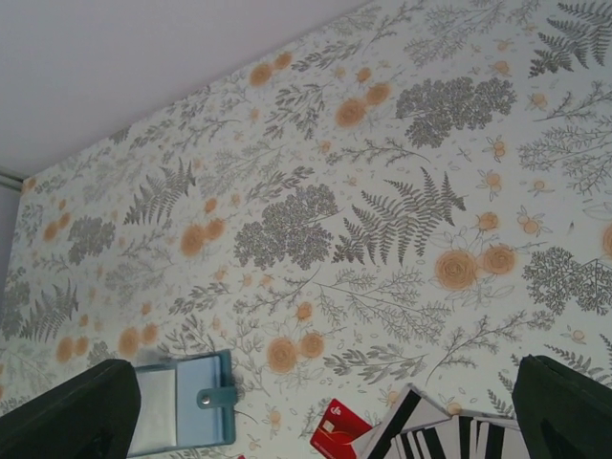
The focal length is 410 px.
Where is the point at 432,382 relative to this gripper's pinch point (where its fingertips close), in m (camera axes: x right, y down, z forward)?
(0.114, 0.109, 0.287)

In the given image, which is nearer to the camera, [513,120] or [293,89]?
[513,120]

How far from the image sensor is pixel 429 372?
38.5 centimetres

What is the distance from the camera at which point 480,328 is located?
0.374 meters

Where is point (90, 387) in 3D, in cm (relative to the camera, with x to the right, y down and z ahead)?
(-4.1, 3.0, 8.0)

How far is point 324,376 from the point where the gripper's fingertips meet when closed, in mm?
362

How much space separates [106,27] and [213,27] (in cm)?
14.3

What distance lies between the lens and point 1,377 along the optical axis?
2.360ft

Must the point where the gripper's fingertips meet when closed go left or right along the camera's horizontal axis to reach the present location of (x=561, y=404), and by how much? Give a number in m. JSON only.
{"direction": "right", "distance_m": 0.043}

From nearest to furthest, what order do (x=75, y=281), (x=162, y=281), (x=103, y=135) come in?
1. (x=162, y=281)
2. (x=75, y=281)
3. (x=103, y=135)

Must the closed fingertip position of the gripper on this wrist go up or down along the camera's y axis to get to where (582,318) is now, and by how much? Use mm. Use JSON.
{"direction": "down", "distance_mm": 41}

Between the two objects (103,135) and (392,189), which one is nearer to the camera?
(392,189)

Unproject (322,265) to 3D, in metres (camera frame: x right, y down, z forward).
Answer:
(0.020, 0.041, 0.475)

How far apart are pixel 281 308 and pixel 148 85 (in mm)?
439

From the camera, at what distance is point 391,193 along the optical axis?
457mm

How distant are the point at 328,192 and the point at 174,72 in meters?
0.343

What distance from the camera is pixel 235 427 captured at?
1.541 ft

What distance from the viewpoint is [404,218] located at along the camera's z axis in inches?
17.41

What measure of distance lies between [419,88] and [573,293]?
0.277 metres

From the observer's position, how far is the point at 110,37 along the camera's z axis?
0.583 metres

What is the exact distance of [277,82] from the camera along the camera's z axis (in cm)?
59.6

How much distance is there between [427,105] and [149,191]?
44.7 cm

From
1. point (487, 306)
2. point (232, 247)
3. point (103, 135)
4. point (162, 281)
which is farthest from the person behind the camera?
point (103, 135)

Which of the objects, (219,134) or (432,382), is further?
(219,134)

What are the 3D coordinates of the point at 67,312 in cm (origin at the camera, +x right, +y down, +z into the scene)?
(-39.0, 13.6, 68.2)

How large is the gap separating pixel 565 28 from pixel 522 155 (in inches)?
5.78

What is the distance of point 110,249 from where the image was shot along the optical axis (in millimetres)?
675
